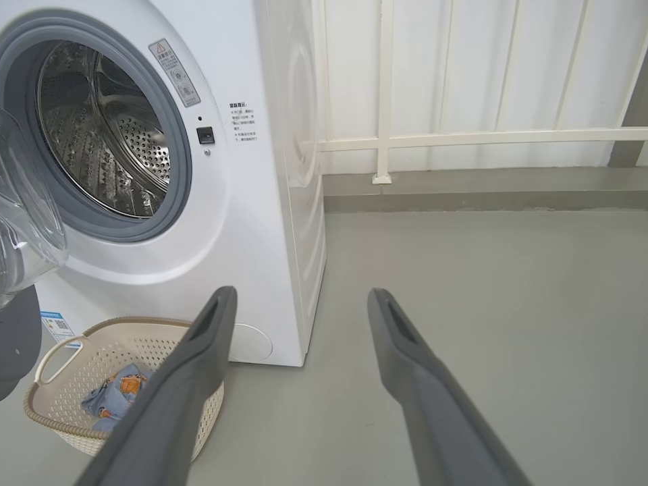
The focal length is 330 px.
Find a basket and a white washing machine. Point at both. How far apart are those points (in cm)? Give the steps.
Basket: at (128, 339), depth ≈ 63.8 cm
White washing machine: at (155, 92), depth ≈ 41.6 cm
Difference in the image plane ≈ 40.1 cm
Depth difference = 63.8 − 41.6 = 22.2 cm
Distance = √(difference in the image plane² + depth difference²) = √(40.1² + 22.2²) = 45.8 cm
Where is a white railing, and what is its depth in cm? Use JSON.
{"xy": [641, 133], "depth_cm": 95.2}
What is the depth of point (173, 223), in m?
0.528
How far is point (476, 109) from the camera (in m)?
1.051
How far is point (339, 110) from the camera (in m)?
1.154
